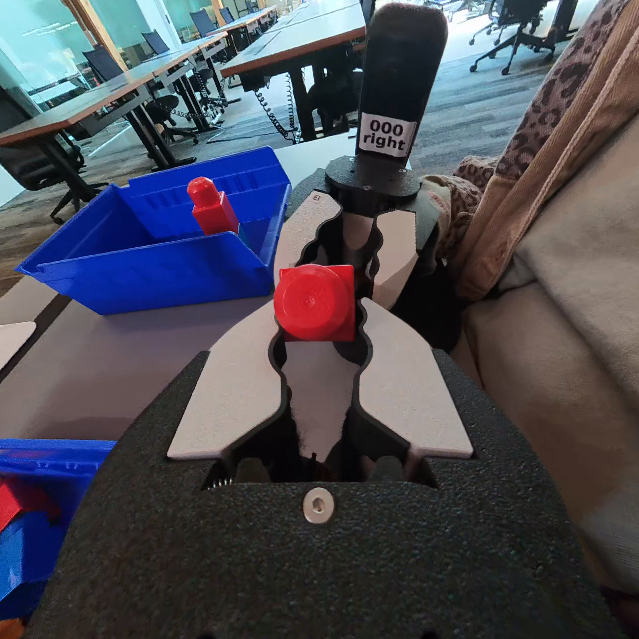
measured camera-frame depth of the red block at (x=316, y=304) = 91 millimeters
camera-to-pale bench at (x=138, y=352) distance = 327 millimeters
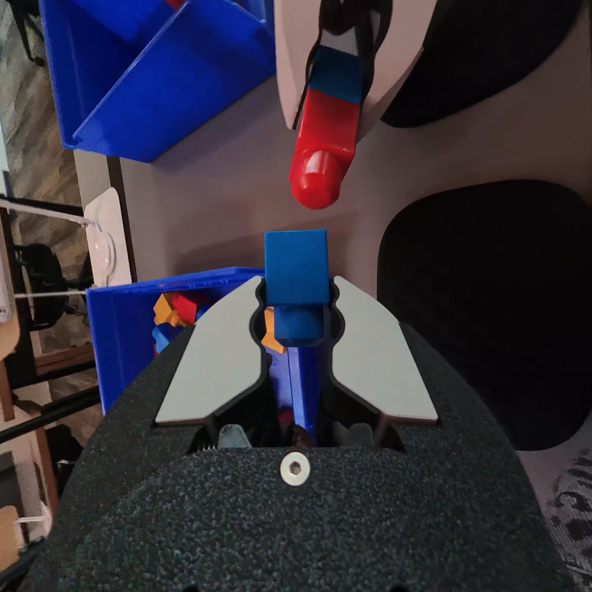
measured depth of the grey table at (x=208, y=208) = 333 millimeters
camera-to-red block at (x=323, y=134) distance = 129 millimeters
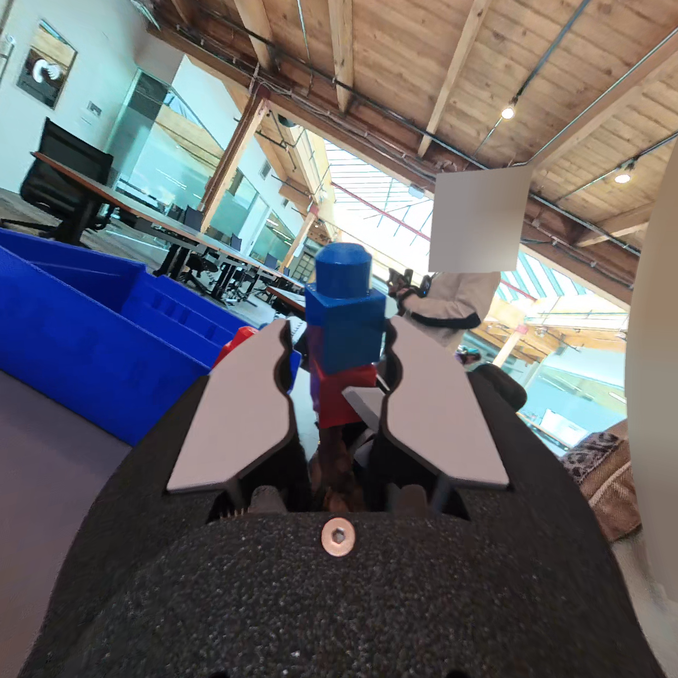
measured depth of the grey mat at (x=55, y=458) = 202 millimeters
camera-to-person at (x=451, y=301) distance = 1280 millimeters
